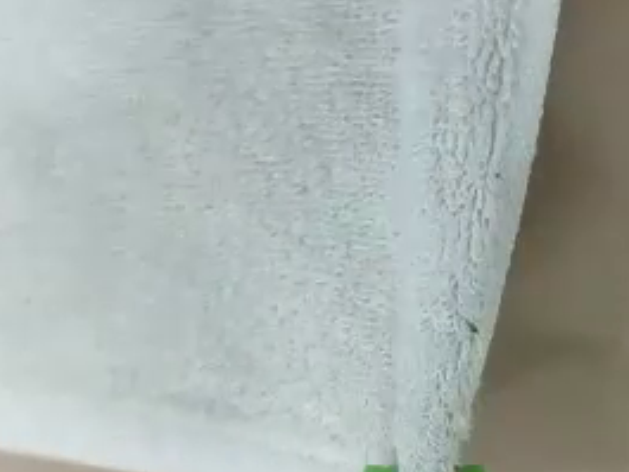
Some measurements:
**How far off is the spot at <129, 254> from whoever took this picture (inches)? Round it. Return JSON.**
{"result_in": 7}

**How far away does the spot at <390, 186> sit from the point where this was shot (inches)? Round it. Return JSON.**
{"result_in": 7}

**Please verify whether the lens is less than 10 inches from the spot at <302, 425>. Return JSON.**
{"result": true}

**Order the spot at <179, 323> and the spot at <596, 164> by distance to the camera: which is closest? Return JSON.**
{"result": "spot at <596, 164>"}

**What's the distance from my viewpoint to the spot at <65, 155> (inches)? Round it. Return JSON.**
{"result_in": 7}

